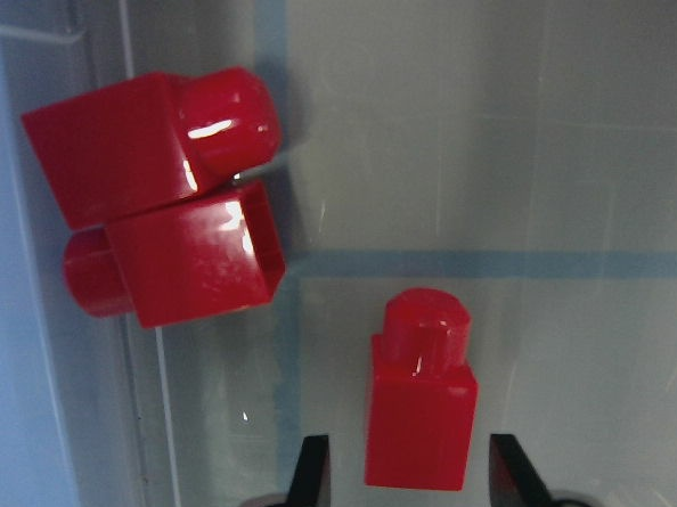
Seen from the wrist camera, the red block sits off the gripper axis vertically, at 1.0 in up.
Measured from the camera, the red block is 5.8 in away.
